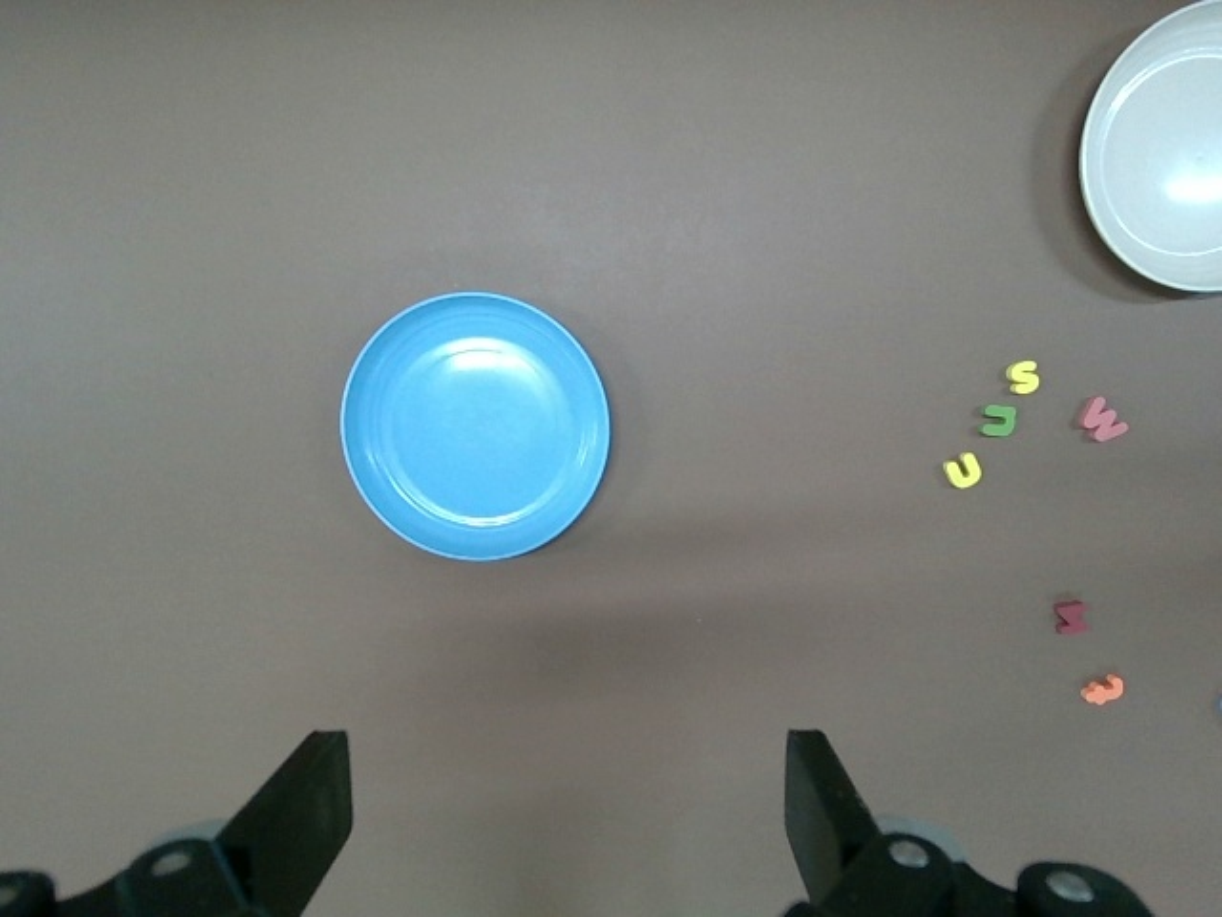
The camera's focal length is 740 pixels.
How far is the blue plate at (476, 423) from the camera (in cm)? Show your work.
Real span ≈ 19.9 cm
Edge pixels: (340, 426), (610, 426)
Apparent span = 610 - 340 = 270 px
Distance from the camera = focal length * real span / apparent span = 740 * 19.9 / 270 = 54.5 cm
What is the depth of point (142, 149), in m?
0.54
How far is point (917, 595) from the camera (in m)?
0.59
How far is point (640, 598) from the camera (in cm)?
58.6
